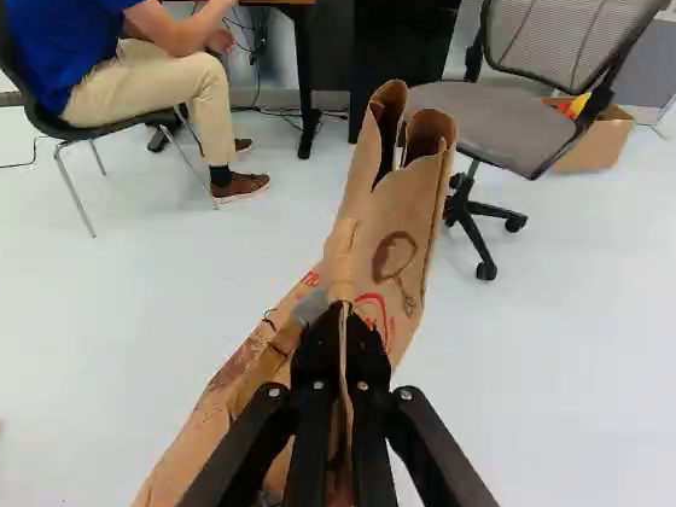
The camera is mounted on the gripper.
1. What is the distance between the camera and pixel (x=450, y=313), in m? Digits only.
1.069
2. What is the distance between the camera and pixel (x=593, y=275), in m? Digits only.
1.196
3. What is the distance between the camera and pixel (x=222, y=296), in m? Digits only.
1.102
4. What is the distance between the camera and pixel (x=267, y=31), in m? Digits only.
1.810
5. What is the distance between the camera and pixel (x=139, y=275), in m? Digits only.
1.160
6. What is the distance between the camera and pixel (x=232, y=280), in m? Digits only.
1.151
